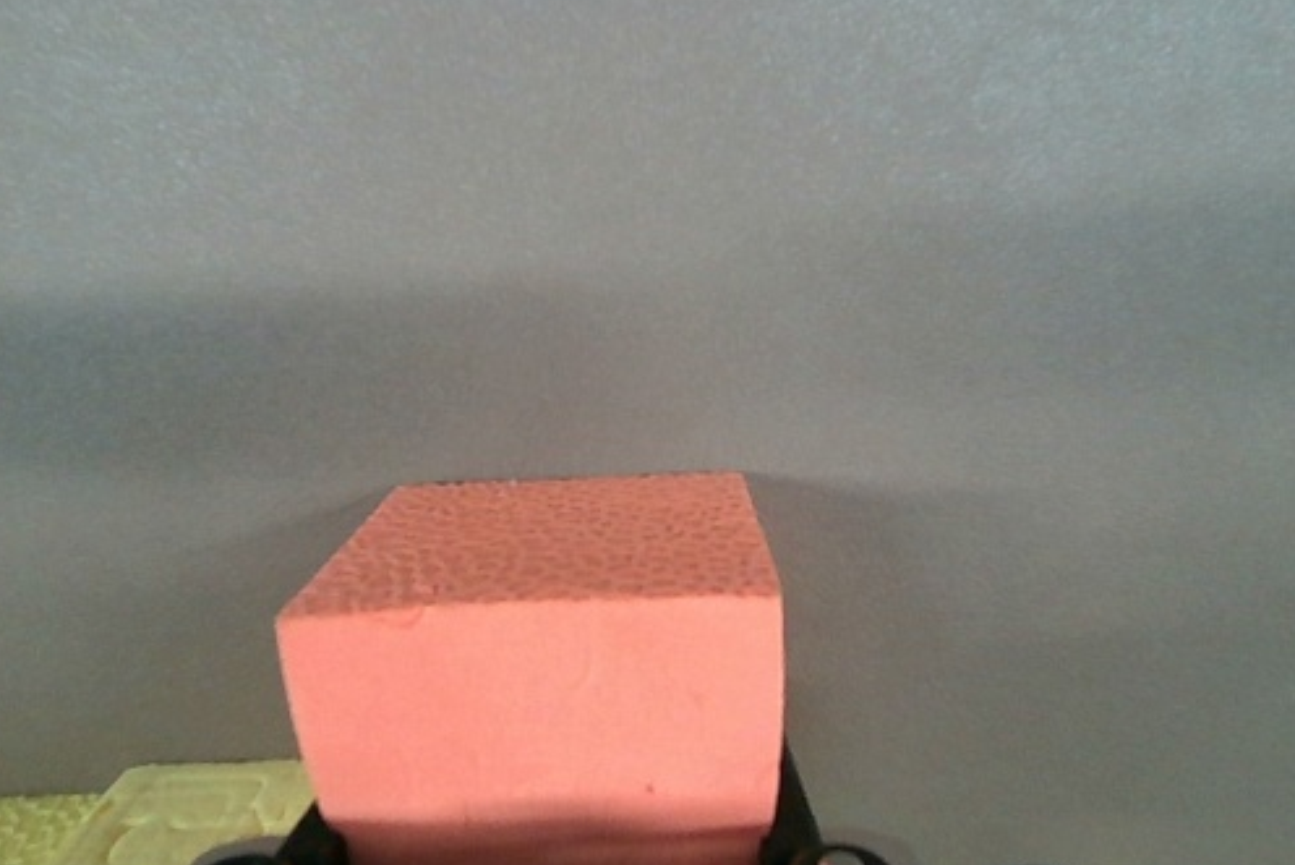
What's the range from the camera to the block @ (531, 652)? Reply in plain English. It's 11.8 centimetres away.
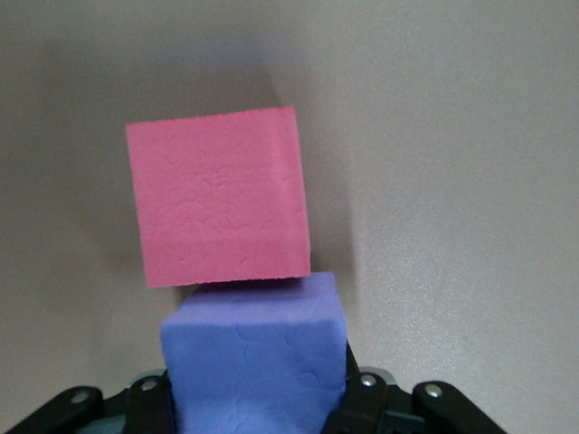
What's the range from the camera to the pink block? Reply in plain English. It's 12.0 centimetres away.
